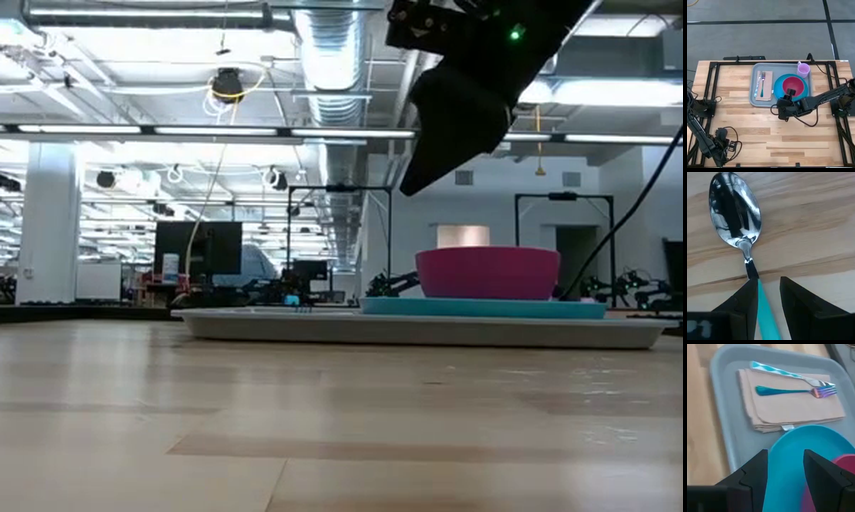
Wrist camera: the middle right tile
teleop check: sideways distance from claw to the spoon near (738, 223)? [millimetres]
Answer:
left 26 mm
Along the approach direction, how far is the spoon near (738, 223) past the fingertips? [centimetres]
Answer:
3 cm
